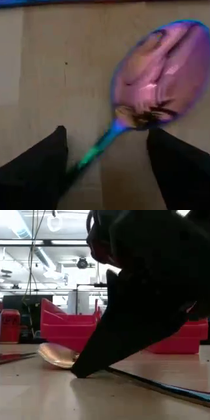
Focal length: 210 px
Q: Would the tool's pointing direction hit within 1.1 inches of the pink spoon at (158, 74)? Answer yes or no.
A: No.
